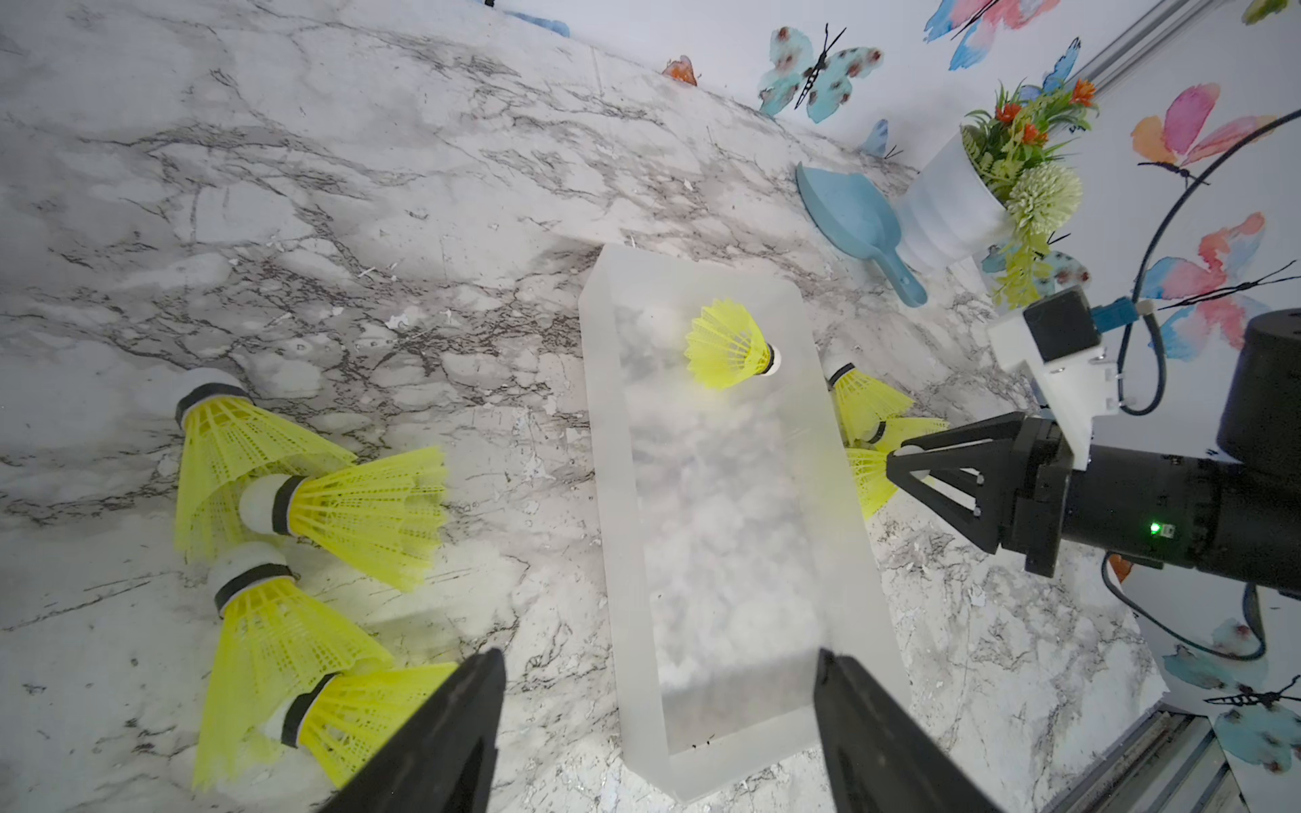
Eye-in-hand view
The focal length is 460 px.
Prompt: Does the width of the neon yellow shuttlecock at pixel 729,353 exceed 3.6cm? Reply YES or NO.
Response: YES

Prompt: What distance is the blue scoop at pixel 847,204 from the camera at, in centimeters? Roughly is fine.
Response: 55cm

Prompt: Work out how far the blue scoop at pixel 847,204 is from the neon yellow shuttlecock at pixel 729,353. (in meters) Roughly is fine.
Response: 0.35m

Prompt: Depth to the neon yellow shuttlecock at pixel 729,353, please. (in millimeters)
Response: 332mm

